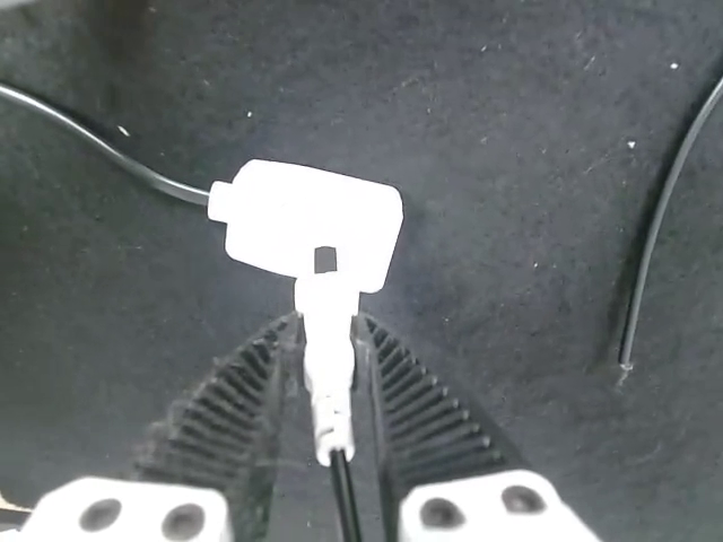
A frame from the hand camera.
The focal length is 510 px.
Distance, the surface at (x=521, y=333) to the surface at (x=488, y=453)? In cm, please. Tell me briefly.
Just about 10.6 centimeters.
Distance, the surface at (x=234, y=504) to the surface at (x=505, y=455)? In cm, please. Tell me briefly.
Just about 4.4 centimeters.
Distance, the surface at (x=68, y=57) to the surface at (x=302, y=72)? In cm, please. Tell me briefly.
Just about 6.6 centimeters.
